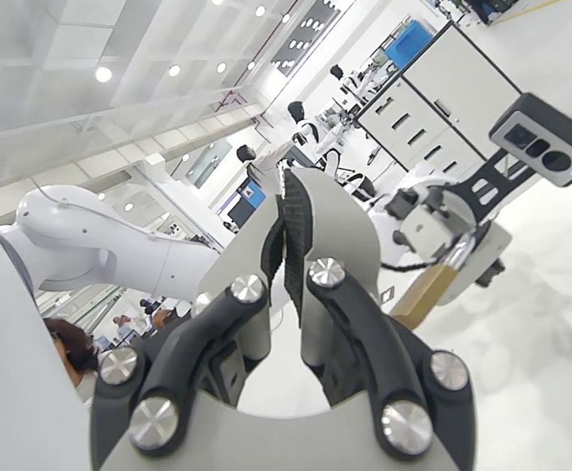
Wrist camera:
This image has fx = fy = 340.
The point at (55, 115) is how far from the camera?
360 cm, roughly.

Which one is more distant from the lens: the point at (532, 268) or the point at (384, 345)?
That's the point at (532, 268).

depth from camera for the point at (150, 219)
538 cm.

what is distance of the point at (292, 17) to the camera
The depth is 541 cm.

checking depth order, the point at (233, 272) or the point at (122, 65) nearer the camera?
The point at (233, 272) sits closer.

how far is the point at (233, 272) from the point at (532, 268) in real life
It's about 43 cm.

